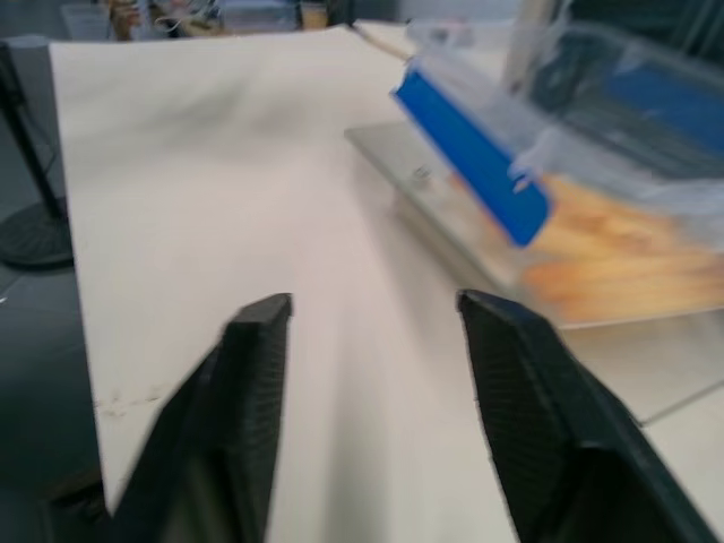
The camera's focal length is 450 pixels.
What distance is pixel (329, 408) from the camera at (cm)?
18.7 centimetres.
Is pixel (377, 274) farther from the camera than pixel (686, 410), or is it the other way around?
Pixel (377, 274).
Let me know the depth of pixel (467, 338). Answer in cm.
9.6 centimetres.
